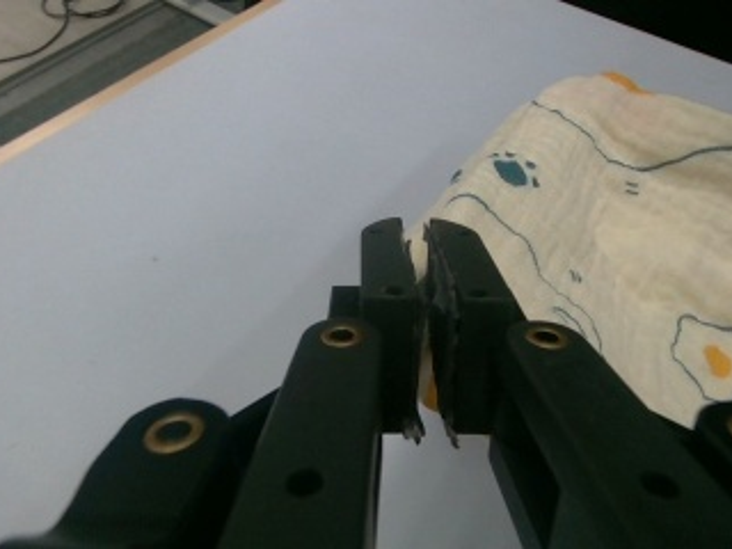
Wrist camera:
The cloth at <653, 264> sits 0.222 m from the camera.
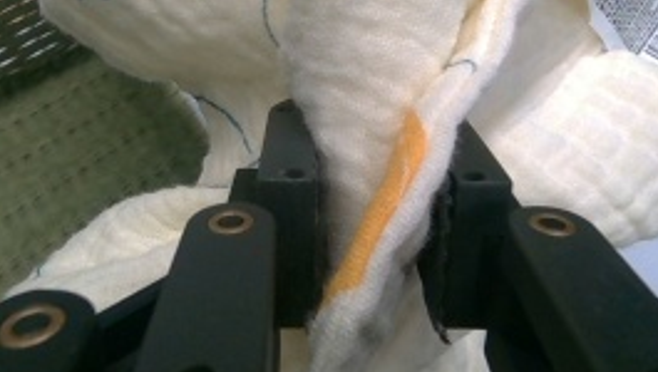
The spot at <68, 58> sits 0.336 m from the camera.
